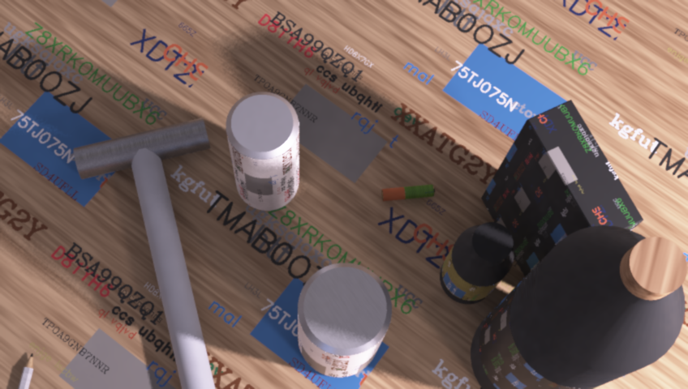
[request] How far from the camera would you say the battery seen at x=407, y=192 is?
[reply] 820mm
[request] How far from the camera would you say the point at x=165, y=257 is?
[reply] 778mm
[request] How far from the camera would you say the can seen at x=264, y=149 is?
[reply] 694mm
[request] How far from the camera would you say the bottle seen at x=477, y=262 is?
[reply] 714mm
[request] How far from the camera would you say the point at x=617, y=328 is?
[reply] 531mm
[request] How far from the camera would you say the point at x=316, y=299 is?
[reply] 674mm
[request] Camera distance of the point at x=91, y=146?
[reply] 806mm
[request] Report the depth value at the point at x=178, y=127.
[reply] 813mm
